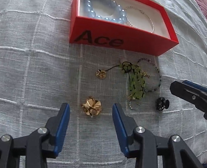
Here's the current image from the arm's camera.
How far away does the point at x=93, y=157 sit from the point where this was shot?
approx. 14.6 centimetres

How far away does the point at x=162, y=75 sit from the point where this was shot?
approx. 22.9 centimetres

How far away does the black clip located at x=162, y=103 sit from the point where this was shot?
approx. 19.9 centimetres

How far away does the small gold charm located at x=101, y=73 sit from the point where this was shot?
approx. 17.8 centimetres

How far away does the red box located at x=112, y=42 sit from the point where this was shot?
approx. 18.0 centimetres

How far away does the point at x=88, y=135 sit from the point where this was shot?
approx. 15.2 centimetres

